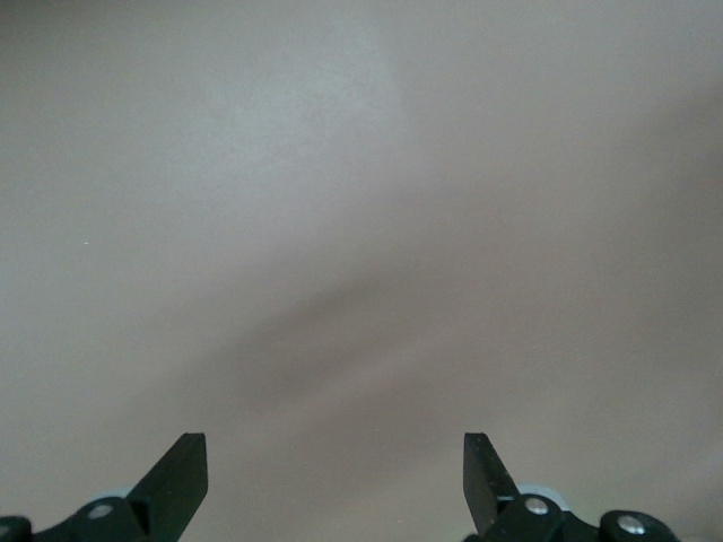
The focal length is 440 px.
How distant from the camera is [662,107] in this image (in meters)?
0.531

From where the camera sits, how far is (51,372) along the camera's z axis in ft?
1.645

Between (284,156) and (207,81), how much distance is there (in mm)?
108

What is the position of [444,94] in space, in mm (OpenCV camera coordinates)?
(90, -205, 493)

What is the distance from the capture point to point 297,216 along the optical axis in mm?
501

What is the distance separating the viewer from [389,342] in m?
0.551

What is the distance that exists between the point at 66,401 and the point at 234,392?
194mm

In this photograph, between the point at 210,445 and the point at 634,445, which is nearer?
the point at 210,445

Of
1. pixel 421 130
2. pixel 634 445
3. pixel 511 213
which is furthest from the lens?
pixel 634 445

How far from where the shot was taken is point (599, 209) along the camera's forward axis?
550 millimetres

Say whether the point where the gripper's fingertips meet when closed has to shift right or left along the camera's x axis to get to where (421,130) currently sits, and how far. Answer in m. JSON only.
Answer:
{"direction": "right", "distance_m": 0.075}

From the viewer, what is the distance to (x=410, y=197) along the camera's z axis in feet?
1.684

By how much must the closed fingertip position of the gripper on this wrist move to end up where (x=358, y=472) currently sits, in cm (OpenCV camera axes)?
(0.2, 20.3, 42.3)

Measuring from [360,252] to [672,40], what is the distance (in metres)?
0.446

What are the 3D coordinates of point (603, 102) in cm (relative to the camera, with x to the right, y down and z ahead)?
(28.6, -20.8, 52.0)

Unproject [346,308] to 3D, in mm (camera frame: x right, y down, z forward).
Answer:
(-23, 40, 533)

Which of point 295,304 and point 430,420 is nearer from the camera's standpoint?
point 295,304

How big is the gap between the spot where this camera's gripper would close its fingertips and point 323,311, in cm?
36.9

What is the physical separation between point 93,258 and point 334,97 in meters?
0.320

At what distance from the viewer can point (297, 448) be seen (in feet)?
1.861

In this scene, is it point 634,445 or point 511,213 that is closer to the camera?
point 511,213

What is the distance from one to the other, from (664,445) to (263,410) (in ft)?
1.945

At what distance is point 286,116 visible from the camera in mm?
475

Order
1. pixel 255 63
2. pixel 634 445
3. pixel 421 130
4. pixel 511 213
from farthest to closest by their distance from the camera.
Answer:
pixel 634 445
pixel 511 213
pixel 421 130
pixel 255 63

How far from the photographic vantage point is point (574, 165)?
1.747 ft

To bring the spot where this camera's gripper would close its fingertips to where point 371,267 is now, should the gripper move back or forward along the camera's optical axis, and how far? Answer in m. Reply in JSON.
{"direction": "forward", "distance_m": 0.362}

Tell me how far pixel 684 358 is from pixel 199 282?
0.666 m
